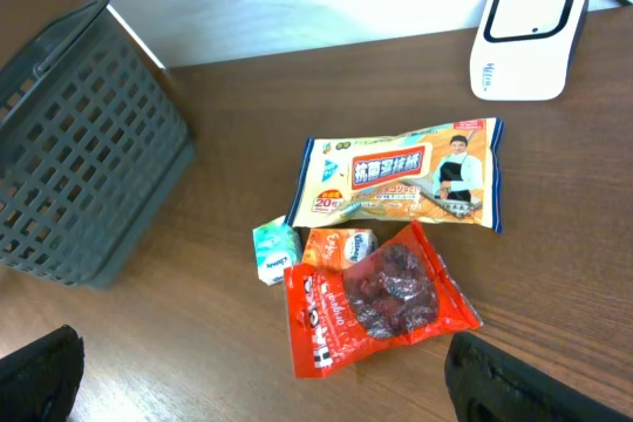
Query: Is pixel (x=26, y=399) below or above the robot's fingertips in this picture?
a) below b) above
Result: a
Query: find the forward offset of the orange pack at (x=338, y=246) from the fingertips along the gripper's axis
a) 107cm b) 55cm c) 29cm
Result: c
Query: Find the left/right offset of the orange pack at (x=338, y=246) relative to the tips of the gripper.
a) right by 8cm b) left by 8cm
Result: a
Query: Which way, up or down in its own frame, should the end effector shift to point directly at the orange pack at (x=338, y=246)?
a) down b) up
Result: a
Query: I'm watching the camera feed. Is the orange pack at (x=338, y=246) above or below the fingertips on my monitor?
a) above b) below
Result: a
